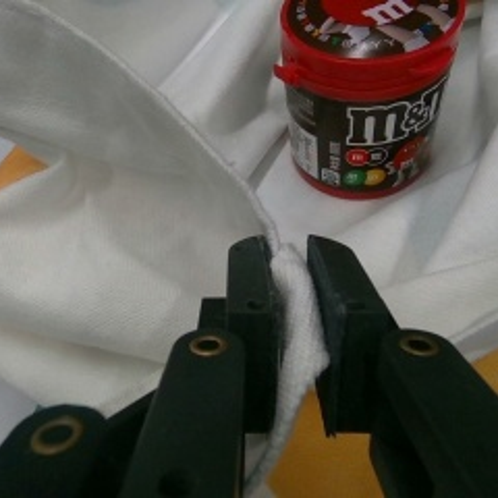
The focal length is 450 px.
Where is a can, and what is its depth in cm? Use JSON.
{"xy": [368, 48], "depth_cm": 14.6}
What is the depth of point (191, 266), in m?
0.12
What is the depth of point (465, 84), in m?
0.23
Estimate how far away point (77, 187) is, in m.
0.14
